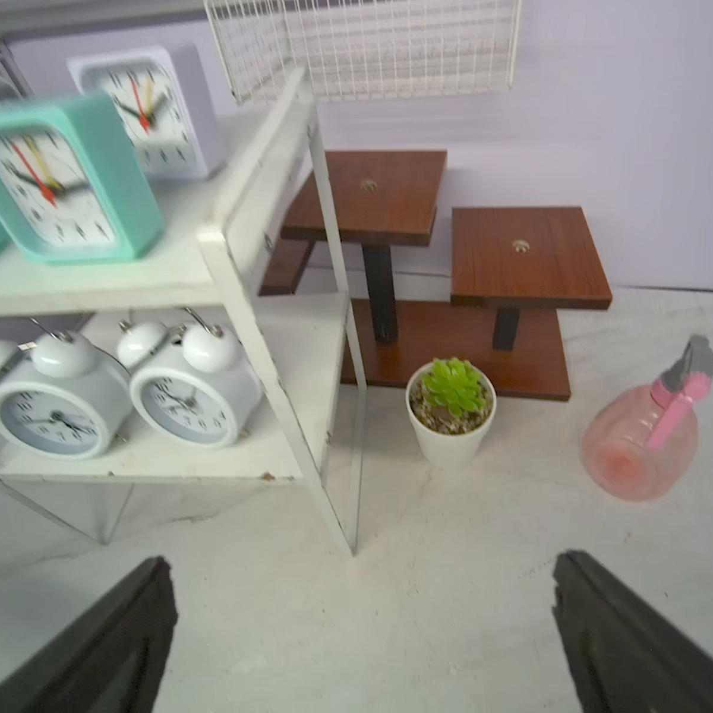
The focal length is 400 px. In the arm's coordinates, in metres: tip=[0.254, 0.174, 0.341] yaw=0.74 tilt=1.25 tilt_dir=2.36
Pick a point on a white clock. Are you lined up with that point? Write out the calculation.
White clock: at (152, 80)
Going straight down, the gripper lands: below the picture
Gap right in the picture ≈ -0.106 m
Gap up in the picture ≈ 0.208 m
Picture right, in the arm's axes = (cos(yaw), sin(yaw)) = (cos(0.74), sin(0.74)) = (0.738, 0.674)
Picture up, in the arm's axes = (-sin(yaw), cos(yaw)) = (-0.674, 0.738)
Move = gap right × picture right + gap up × picture up = -0.106 × (0.738, 0.674) + 0.208 × (-0.674, 0.738) = (-0.218, 0.082) m
New position = tip + move = (0.254, 0.174) + (-0.218, 0.082) = (0.036, 0.256) m
Distance to move = √((-0.218)² + 0.082²) = 0.233 m
Lined up (within 0.02 m)? 0.233 ≥ 0.02, so no
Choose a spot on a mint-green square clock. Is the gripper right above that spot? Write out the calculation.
Mint-green square clock: at (49, 159)
Going straight down, the gripper lands: below the picture
Gap right in the picture ≈ -0.127 m
Gap up in the picture ≈ 0.138 m
Picture right, in the arm's axes = (cos(yaw), sin(yaw)) = (cos(0.74), sin(0.74)) = (0.738, 0.674)
Picture up, in the arm's axes = (-sin(yaw), cos(yaw)) = (-0.674, 0.738)
Move = gap right × picture right + gap up × picture up = -0.127 × (0.738, 0.674) + 0.138 × (-0.674, 0.738) = (-0.187, 0.016) m
New position = tip + move = (0.254, 0.174) + (-0.187, 0.016) = (0.067, 0.190) m
Distance to move = √((-0.187)² + 0.016²) = 0.188 m
Lined up (within 0.02 m)? 0.188 ≥ 0.02, so no
